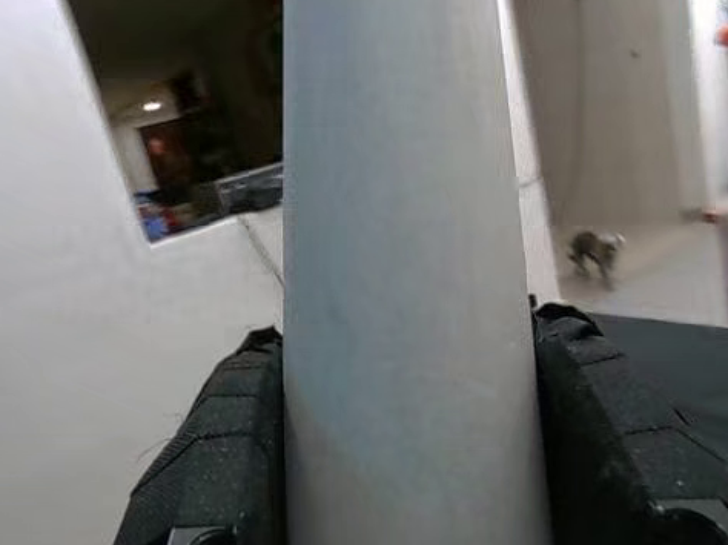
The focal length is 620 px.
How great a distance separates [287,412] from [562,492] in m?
0.04

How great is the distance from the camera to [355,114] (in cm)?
7.7

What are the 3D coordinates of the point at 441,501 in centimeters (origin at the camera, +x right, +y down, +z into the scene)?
(0.9, 2.7, 7.2)

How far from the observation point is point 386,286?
75mm

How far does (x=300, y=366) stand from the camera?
79 mm

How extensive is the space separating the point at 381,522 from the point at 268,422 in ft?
0.06

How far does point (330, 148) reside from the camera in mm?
79

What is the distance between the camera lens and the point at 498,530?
7.3 cm

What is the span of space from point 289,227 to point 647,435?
0.05 meters

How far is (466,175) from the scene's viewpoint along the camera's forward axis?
0.08m

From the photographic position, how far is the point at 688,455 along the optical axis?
65 mm

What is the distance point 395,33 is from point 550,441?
0.06 meters

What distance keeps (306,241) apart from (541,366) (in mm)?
36

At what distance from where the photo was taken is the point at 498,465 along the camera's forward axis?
7.4 cm

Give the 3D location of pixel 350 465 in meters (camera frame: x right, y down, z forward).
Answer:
(-0.002, 0.023, 0.074)

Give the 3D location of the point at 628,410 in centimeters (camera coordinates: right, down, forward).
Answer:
(3.0, 1.6, 7.0)

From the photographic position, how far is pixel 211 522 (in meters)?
0.06
